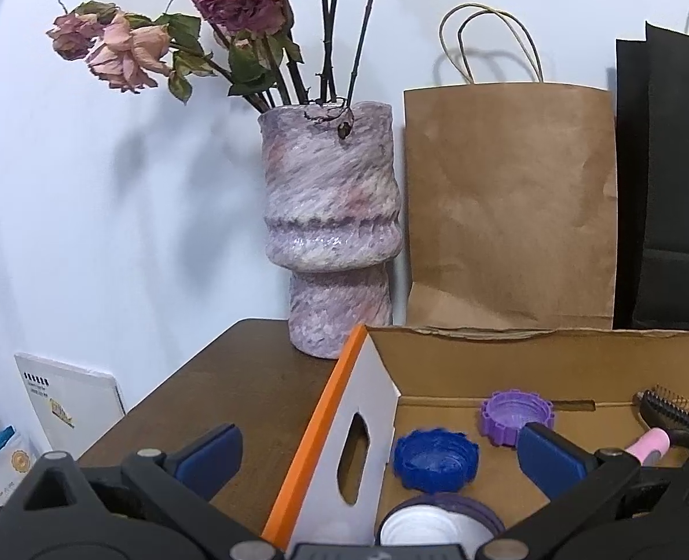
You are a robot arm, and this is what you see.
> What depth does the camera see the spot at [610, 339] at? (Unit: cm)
28 cm
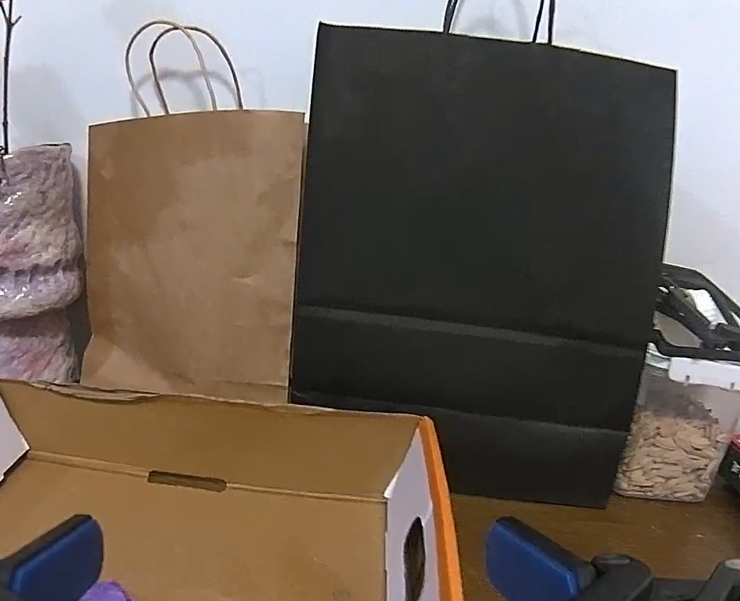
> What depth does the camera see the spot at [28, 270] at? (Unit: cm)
44 cm
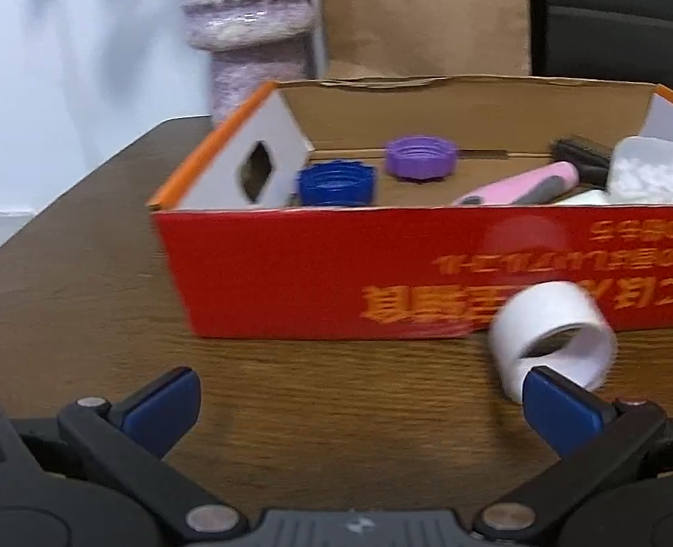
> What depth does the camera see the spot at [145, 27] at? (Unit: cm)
56 cm
